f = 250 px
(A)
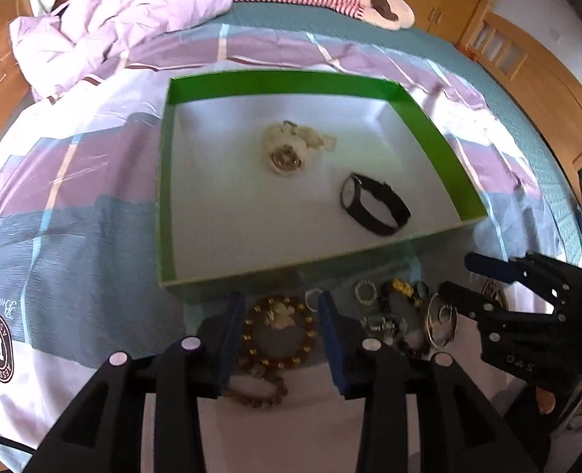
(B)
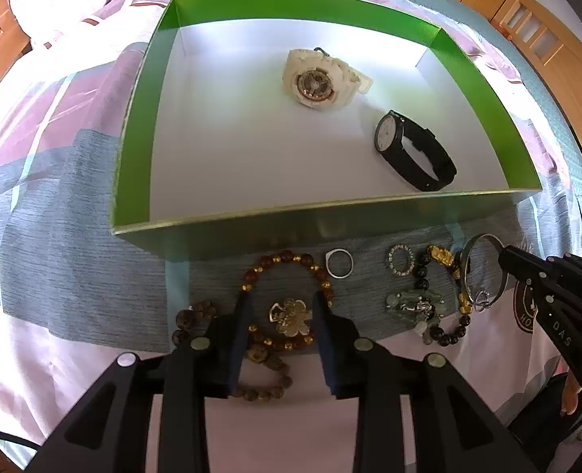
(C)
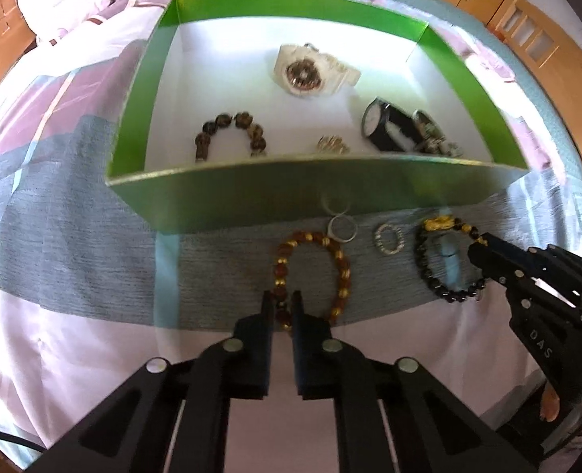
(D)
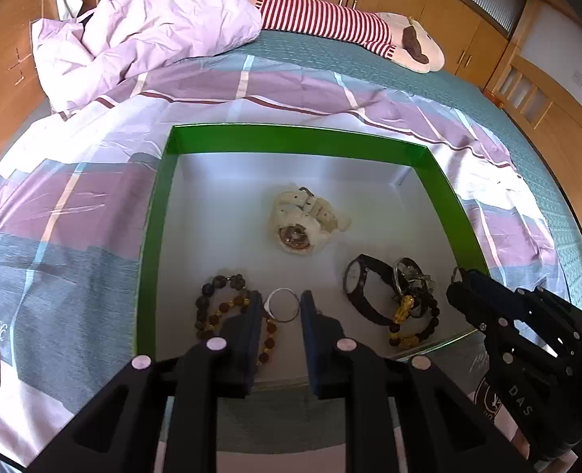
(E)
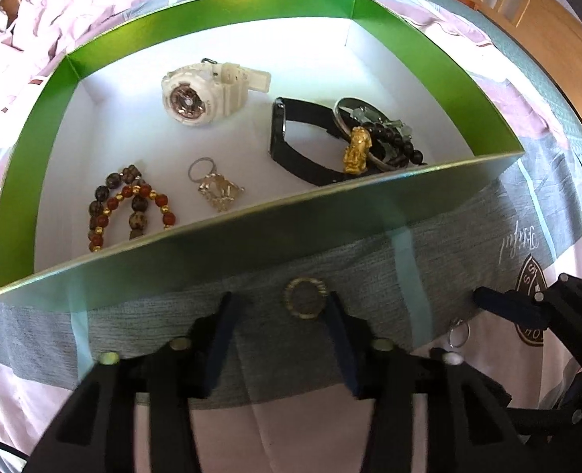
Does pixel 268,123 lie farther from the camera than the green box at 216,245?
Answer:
yep
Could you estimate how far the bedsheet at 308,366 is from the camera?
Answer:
11.2 centimeters
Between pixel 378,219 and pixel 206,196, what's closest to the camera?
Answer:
pixel 378,219
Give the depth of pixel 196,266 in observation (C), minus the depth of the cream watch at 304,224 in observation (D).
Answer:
-5.8 centimeters
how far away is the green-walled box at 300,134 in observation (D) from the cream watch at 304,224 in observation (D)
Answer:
8.8 centimeters
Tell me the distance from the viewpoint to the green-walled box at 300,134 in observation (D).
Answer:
21.7 centimeters
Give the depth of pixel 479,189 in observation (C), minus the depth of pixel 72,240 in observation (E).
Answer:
2.6 centimeters
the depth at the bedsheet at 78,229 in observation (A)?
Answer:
17.6 centimeters
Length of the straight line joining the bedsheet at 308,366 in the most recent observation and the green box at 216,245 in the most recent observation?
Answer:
8.1 centimeters
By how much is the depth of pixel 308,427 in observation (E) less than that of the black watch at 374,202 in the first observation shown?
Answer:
14.7 centimeters
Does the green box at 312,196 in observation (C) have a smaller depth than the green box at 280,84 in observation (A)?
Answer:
yep
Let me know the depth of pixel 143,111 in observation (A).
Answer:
23.3 centimeters
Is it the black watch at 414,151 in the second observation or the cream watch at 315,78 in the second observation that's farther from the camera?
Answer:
the black watch
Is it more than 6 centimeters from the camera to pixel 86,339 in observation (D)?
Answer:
yep
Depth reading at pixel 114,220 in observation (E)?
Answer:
12.8 centimeters
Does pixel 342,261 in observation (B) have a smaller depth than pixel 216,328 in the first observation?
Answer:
nope
